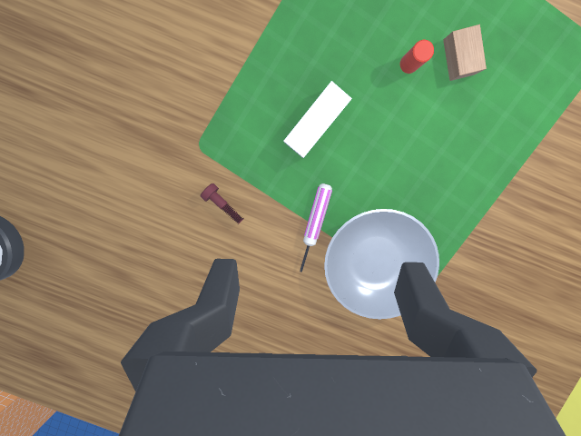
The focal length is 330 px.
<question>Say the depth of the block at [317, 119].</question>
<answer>364 mm</answer>
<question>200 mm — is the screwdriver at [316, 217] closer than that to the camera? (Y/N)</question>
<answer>N</answer>
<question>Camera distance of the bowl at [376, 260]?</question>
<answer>418 mm</answer>
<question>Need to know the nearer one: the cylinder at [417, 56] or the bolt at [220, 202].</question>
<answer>the cylinder</answer>
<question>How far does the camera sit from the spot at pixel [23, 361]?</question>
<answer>458 mm</answer>
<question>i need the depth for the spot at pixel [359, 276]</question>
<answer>422 mm</answer>
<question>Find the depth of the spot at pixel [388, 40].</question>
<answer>381 mm</answer>
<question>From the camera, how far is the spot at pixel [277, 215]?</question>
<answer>418 mm</answer>
